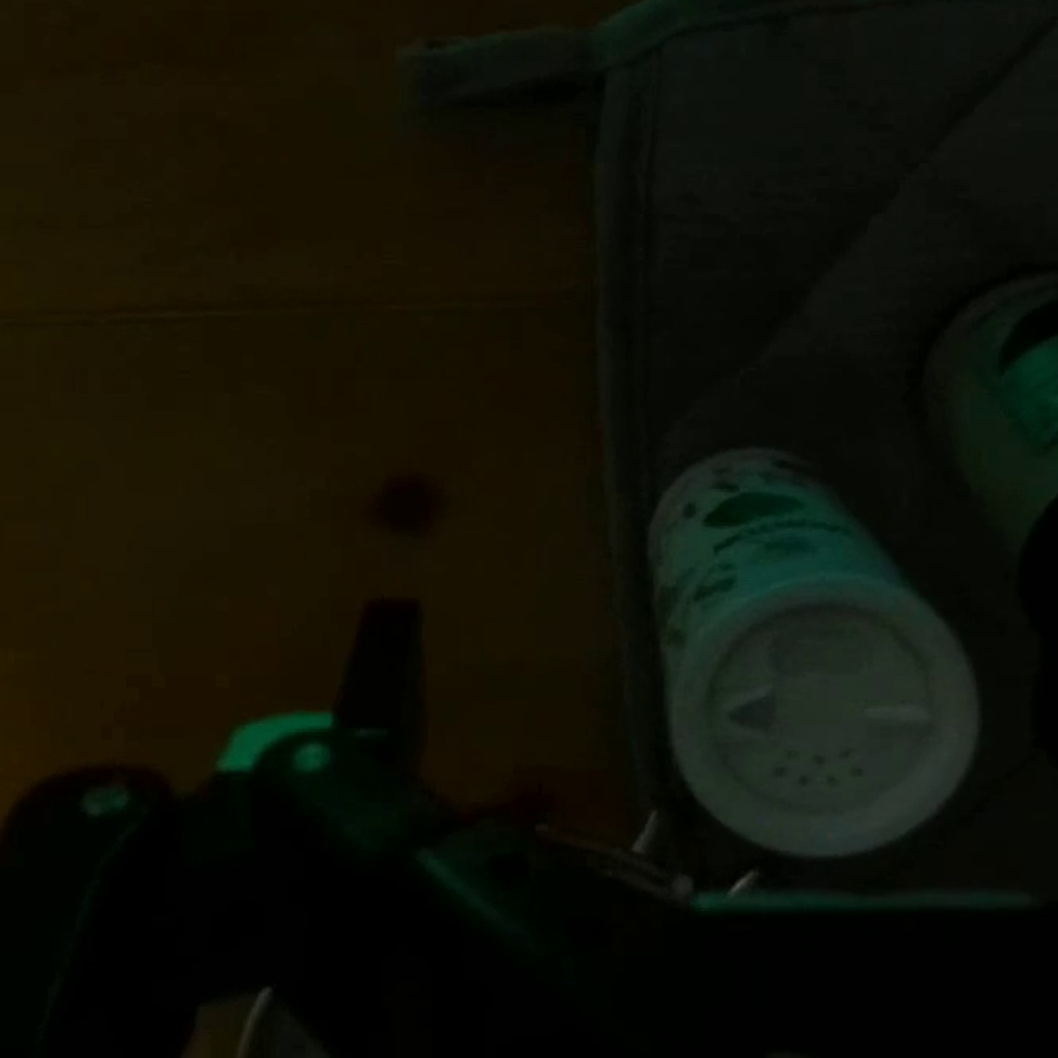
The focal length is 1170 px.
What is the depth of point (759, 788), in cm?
16.2
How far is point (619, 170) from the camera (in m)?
0.23
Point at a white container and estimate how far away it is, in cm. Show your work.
Position in the image: (819, 668)
Edge pixels: (674, 757), (898, 569)
Apparent size = √((898 - 674)² + (757 - 569)²) = 292 px
Actual size ≈ 4.0 cm
Distance from the camera = focal length · actual size / apparent size = 1170 · 4.0 / 292 = 16.0 cm
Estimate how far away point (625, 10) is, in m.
0.22
